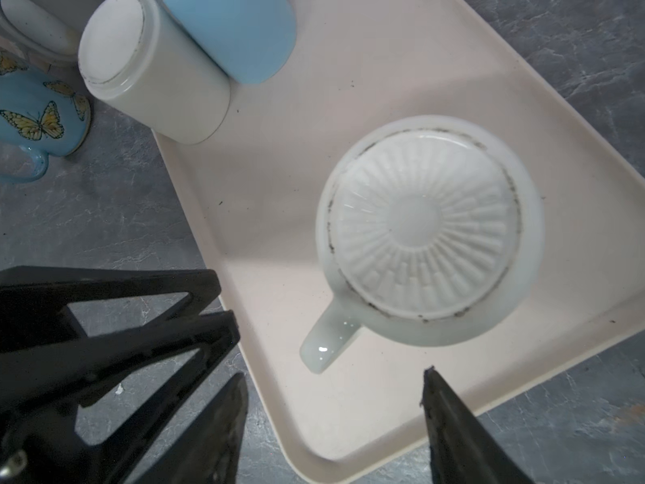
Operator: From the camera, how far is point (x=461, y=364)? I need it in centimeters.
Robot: 17.0 centimeters.
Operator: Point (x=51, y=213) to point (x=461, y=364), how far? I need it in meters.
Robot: 0.483 meters.
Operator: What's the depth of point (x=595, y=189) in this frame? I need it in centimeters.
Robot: 15.3 centimeters.
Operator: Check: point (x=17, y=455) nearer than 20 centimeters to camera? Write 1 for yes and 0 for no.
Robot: 1
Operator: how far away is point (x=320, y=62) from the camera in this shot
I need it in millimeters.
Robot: 233 millimeters.
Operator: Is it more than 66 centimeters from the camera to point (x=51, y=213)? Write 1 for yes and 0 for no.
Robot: 0
